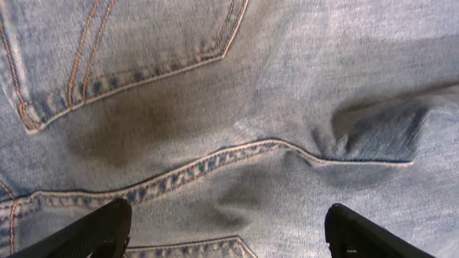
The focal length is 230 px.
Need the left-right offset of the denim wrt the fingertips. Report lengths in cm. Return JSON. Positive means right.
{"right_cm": 0.5}
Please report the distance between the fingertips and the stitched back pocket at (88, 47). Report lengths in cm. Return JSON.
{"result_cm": 12.3}
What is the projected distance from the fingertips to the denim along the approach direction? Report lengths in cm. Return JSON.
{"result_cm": 7.2}
